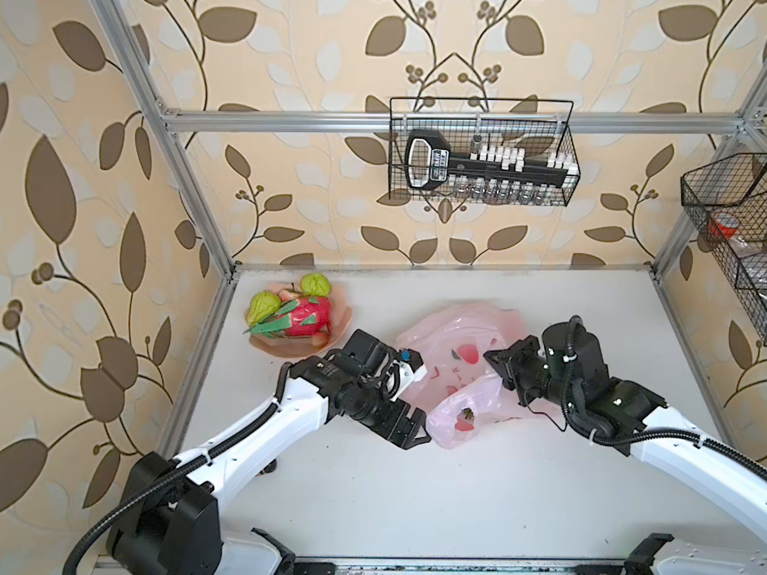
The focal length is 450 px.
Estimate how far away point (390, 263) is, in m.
1.26
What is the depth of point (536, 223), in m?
1.16
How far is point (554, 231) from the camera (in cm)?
117.2
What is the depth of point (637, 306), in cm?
115.1
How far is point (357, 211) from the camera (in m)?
1.12
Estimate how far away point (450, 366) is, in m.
1.03
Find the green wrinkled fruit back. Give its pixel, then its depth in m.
(316, 284), 1.068 m
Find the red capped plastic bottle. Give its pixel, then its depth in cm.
(725, 222), 89.3 cm
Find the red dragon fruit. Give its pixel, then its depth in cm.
(307, 315), 101.3 cm
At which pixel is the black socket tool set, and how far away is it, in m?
(532, 177), 0.860 m
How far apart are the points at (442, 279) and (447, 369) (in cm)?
30.6
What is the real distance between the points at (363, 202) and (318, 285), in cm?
23.1
